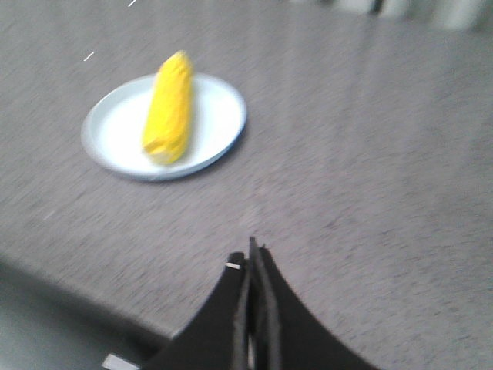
I'm wondering how far the plate seen at (216, 116) is from the corn seen at (168, 105). I need it in centimetres. No need to be exact. -> 8 cm
Please check if the corn seen at (168, 105)'s width goes beyond 6 cm. Return a boolean. -> false
